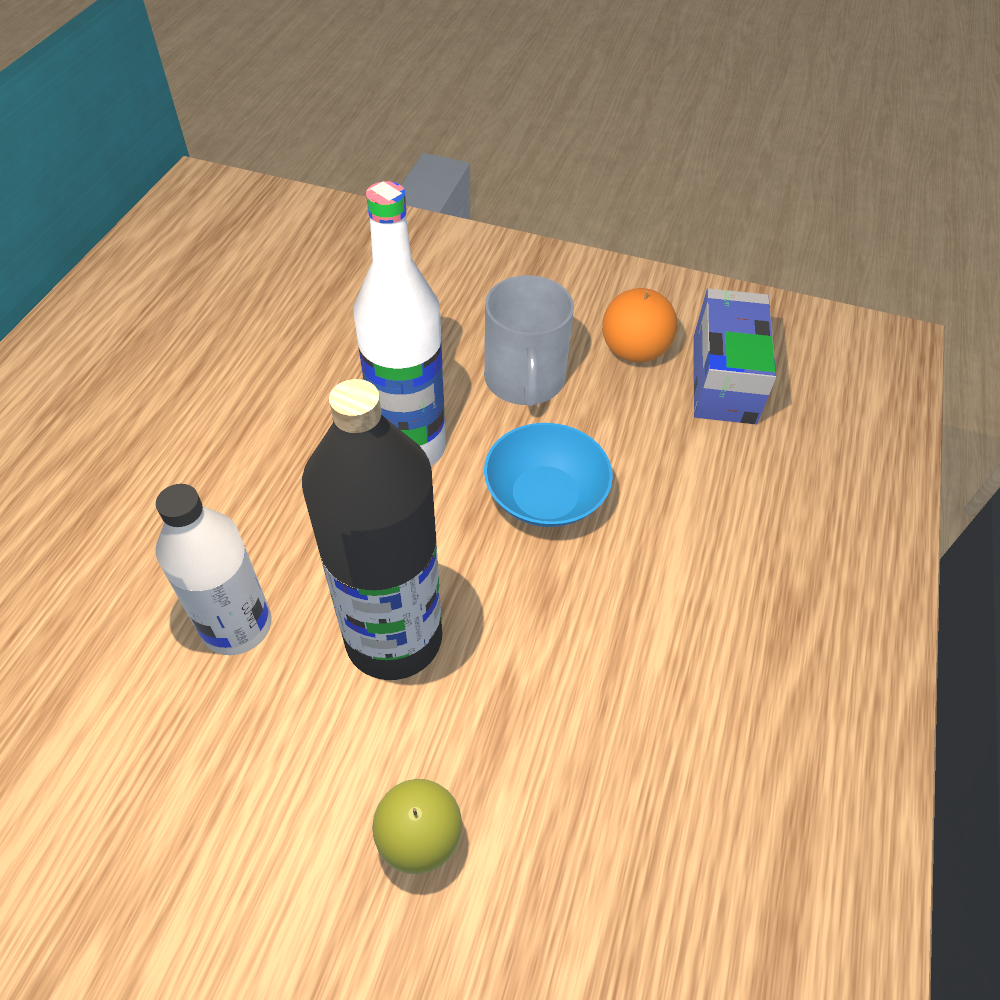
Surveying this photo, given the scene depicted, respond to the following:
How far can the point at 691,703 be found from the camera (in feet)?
2.401

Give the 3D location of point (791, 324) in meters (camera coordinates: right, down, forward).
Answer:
(0.351, -0.211, 1.021)

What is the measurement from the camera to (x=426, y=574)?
635 mm

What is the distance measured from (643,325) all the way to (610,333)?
0.040 meters

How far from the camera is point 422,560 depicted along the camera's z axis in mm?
614

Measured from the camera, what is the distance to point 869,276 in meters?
2.305

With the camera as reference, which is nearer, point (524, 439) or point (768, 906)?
point (768, 906)

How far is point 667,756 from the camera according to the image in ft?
2.309

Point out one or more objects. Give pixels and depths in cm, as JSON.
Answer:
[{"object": "box", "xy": [733, 356], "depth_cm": 88.0}]

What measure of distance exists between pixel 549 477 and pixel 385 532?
1.113ft

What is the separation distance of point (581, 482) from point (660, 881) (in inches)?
14.90

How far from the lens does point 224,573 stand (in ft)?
2.149

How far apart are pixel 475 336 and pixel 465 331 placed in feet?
0.048

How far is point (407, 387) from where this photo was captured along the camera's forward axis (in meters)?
0.773

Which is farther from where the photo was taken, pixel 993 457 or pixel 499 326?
pixel 993 457

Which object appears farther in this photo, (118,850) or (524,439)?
(524,439)

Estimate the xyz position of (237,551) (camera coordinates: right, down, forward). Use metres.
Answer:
(-0.204, 0.040, 0.660)

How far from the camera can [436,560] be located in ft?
2.143
